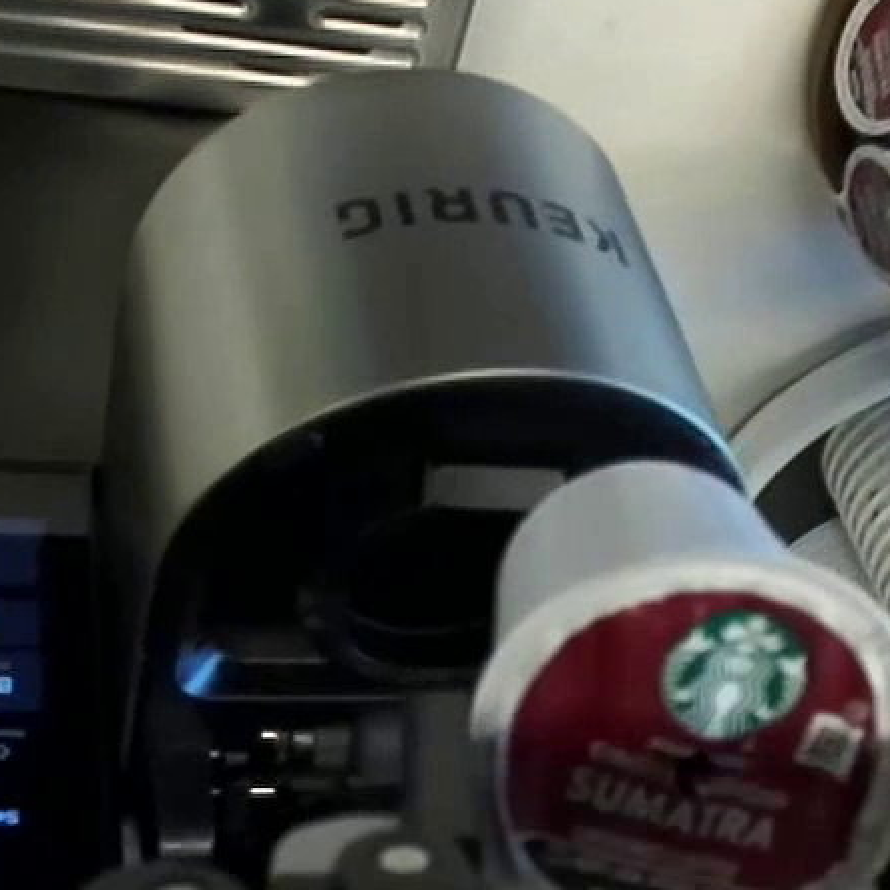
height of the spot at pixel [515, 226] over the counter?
~25 centimetres.

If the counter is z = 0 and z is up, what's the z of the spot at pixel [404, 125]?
~22 centimetres.

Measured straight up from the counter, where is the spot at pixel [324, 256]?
~25 centimetres.

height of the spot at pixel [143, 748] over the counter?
~30 centimetres.

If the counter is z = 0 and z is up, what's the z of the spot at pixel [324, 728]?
~29 centimetres.

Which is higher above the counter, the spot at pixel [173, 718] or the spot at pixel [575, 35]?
The spot at pixel [173, 718].

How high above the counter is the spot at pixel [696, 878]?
~40 centimetres.

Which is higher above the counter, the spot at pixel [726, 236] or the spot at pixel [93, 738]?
The spot at pixel [93, 738].

